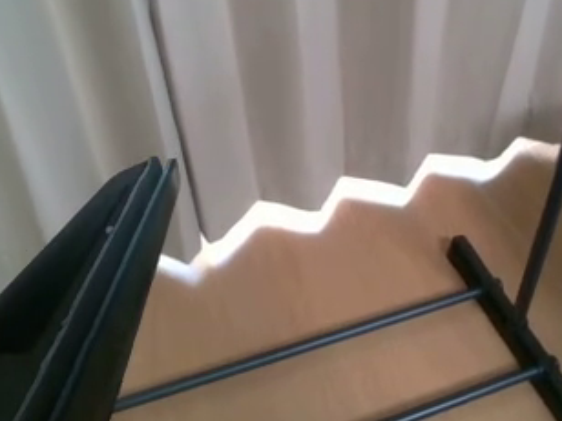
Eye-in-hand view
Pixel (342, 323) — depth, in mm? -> 983 millimeters
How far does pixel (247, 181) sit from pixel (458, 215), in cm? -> 41.6 centimeters
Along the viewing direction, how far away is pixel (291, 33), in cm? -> 88.8 centimeters
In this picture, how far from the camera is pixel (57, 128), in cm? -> 89.6 centimeters
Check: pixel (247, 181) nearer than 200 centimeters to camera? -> yes
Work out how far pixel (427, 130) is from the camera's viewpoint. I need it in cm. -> 109.7 centimeters
